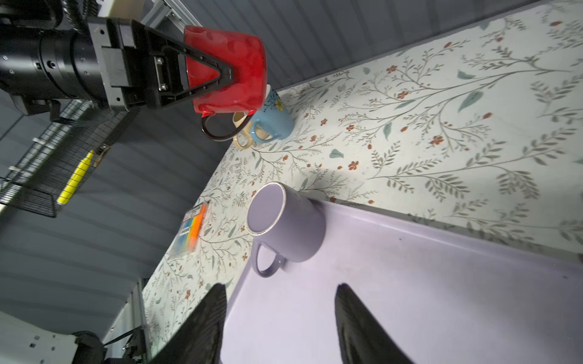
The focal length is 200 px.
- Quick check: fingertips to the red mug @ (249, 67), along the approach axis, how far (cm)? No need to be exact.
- about 19 centimetres
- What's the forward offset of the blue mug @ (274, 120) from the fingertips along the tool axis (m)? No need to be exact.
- about 0.39 metres
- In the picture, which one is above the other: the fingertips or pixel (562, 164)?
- pixel (562, 164)
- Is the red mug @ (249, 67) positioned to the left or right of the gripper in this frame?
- left
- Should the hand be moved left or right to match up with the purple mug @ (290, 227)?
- right
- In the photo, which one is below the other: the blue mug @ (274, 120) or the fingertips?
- the fingertips
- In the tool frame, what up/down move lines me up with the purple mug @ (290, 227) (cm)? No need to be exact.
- down by 8 centimetres
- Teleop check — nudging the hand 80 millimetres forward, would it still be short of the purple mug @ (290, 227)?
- yes
